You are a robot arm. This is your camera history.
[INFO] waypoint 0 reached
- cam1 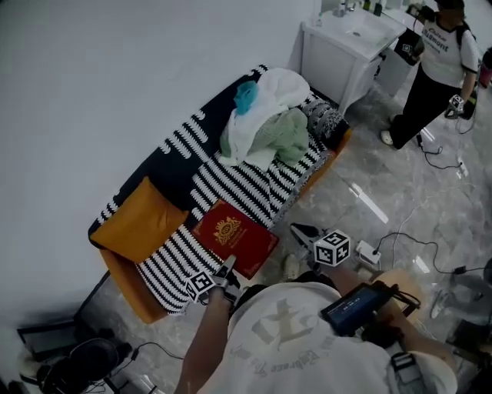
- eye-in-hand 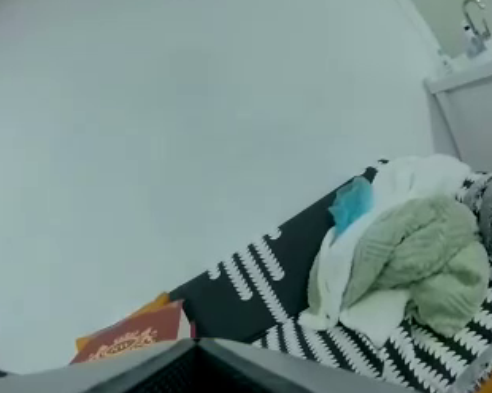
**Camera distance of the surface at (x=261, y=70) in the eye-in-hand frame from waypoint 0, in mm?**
780

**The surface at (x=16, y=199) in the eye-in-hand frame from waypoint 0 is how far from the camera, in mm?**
715

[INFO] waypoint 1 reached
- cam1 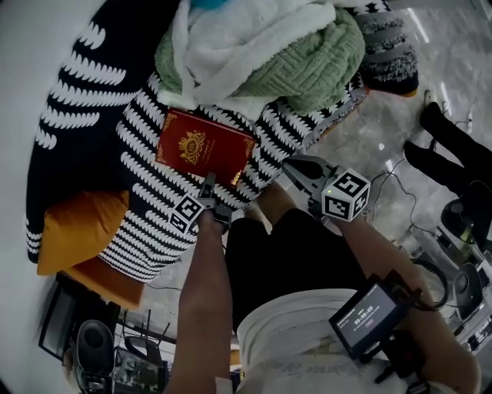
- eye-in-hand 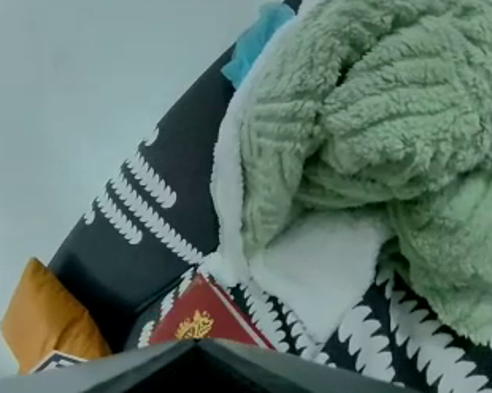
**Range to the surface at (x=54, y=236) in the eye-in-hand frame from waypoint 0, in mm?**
747

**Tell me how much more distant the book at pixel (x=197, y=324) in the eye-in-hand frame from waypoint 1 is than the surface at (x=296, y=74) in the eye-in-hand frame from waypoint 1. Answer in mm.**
157

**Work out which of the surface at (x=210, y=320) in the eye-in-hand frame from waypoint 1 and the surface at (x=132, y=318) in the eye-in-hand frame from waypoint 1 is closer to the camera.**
surface at (x=210, y=320) in the eye-in-hand frame from waypoint 1

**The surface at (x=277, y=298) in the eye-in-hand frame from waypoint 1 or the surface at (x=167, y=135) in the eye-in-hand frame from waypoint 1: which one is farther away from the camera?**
surface at (x=167, y=135) in the eye-in-hand frame from waypoint 1

